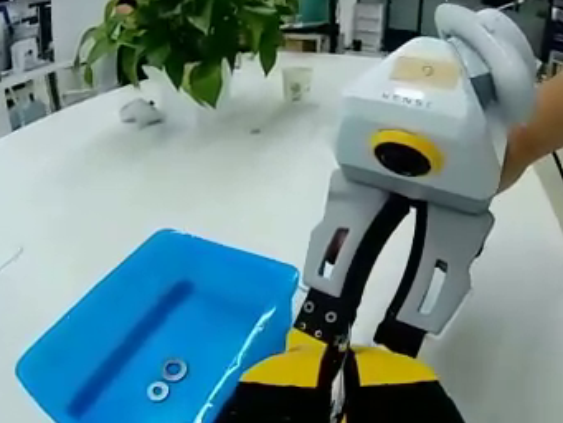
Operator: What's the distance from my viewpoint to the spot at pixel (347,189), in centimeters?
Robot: Roughly 17.7 cm.
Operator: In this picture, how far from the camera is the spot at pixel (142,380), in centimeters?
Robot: Roughly 20.4 cm.
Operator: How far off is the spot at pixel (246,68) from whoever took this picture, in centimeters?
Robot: Roughly 121.6 cm.
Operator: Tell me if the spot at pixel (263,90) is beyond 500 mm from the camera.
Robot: Yes.
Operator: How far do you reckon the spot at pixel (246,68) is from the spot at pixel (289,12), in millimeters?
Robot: Roughly 723 mm.
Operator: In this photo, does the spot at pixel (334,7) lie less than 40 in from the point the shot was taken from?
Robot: No.
